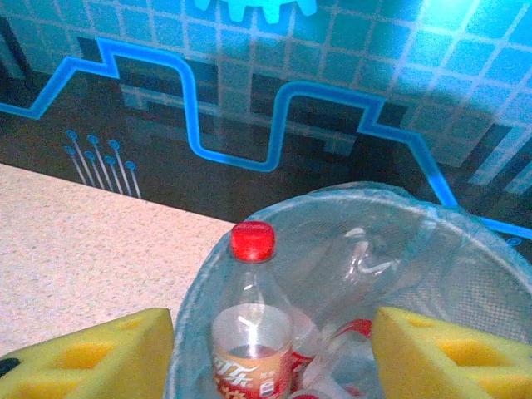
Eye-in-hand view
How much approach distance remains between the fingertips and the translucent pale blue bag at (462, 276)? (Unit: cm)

14.2 centimetres

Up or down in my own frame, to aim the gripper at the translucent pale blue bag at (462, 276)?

down

